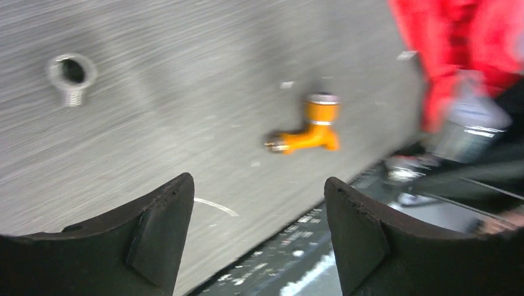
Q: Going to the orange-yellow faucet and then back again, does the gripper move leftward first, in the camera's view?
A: no
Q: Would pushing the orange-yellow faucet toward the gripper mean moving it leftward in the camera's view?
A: yes
